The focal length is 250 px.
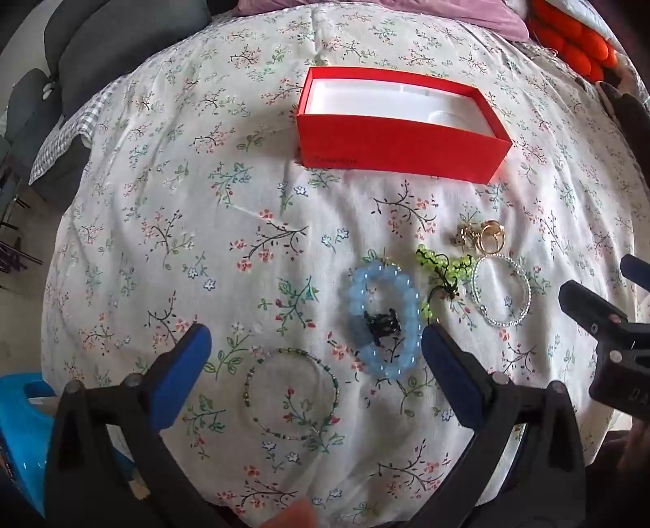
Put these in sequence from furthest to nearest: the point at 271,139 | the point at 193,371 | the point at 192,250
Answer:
the point at 271,139, the point at 192,250, the point at 193,371

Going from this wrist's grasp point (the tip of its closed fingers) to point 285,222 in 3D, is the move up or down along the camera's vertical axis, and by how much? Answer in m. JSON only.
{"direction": "up", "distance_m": 0.060}

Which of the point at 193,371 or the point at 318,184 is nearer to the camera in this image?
the point at 193,371

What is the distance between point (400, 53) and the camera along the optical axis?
0.265 m

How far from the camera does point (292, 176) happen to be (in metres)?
0.204

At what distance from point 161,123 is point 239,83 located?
0.477 feet

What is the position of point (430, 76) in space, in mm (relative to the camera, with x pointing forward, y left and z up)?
(180, -114, 176)

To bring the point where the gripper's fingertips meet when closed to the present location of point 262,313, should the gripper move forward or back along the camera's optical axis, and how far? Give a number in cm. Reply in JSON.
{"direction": "forward", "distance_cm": 3.7}

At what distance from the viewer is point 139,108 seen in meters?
0.335

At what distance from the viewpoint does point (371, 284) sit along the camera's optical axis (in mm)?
169

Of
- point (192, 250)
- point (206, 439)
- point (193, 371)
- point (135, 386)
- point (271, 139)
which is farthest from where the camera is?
point (271, 139)

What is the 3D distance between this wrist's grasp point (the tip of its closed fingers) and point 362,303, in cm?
4.8

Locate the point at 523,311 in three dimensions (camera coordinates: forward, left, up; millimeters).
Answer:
(145, -168, -45)

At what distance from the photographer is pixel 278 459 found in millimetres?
126

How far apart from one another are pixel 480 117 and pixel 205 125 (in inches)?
11.88

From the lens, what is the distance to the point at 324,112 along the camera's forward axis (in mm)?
186

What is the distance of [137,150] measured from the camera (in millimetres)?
286

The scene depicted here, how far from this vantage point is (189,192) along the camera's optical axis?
216mm

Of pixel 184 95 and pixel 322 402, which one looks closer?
pixel 322 402

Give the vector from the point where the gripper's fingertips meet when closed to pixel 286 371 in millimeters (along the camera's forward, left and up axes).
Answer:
(19, 18, -40)

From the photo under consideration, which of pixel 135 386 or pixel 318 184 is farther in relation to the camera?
pixel 318 184

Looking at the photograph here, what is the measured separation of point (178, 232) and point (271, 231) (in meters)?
0.088

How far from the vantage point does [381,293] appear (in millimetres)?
166

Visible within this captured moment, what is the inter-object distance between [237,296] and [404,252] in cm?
12.6

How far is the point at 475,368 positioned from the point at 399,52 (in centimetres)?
40.4

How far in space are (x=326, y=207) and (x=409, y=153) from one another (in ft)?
0.268

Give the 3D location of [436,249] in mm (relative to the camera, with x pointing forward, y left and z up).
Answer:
(173, -93, 5)
